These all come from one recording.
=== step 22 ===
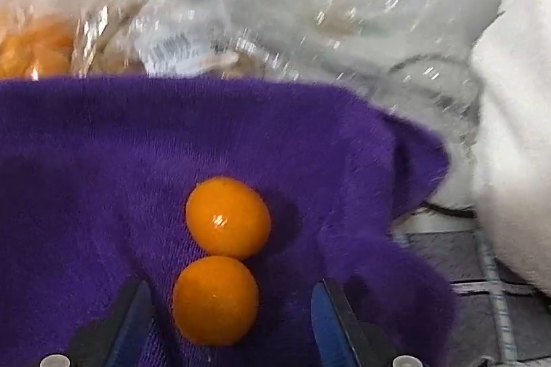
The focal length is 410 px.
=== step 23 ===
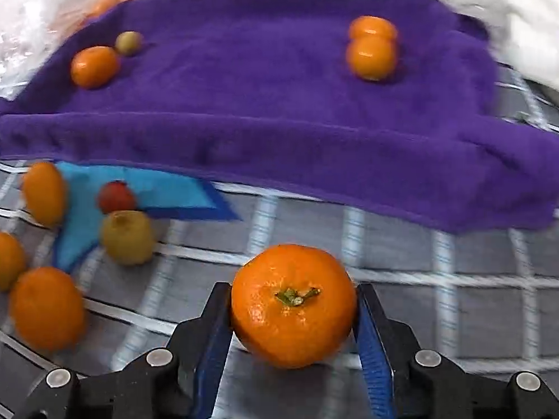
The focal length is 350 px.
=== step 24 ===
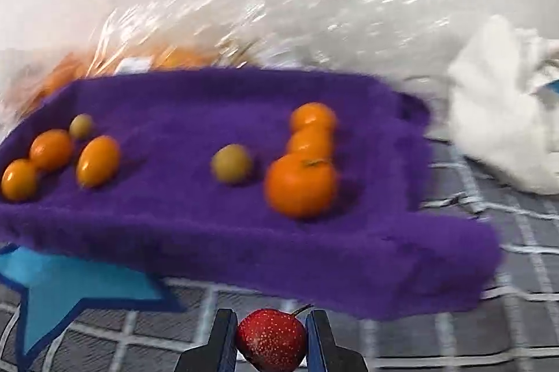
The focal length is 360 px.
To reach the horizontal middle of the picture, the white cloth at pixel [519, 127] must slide left.
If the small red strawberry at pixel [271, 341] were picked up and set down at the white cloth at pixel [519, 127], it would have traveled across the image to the right.
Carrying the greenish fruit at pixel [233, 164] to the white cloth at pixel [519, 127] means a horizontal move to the right in the frame.
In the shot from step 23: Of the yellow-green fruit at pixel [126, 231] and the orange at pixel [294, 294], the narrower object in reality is the yellow-green fruit.
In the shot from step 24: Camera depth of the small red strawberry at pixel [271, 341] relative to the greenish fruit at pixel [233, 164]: closer.
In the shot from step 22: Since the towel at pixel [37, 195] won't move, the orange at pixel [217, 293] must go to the left in the image to meet it.
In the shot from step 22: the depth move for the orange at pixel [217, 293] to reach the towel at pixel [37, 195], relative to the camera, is farther
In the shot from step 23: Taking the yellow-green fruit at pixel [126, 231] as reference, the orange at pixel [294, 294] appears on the right side in the photo.
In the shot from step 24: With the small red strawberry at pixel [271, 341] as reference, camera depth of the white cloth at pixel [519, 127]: farther.
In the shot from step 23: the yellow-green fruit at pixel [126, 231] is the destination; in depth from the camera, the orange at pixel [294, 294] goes farther
